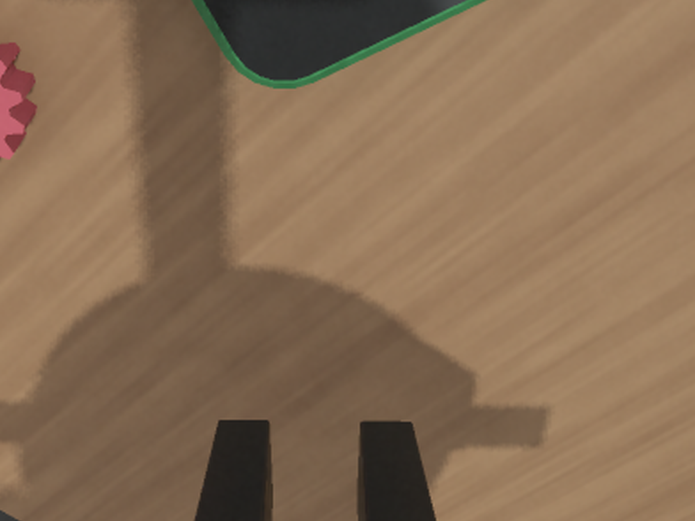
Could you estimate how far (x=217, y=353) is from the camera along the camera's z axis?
166 mm

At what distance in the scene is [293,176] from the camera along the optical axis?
0.467 feet

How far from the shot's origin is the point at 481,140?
140 millimetres

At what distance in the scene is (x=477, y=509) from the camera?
197 millimetres

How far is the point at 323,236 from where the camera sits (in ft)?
0.492

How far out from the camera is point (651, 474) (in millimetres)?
190

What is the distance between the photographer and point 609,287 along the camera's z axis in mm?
159

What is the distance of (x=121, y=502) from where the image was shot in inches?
7.59
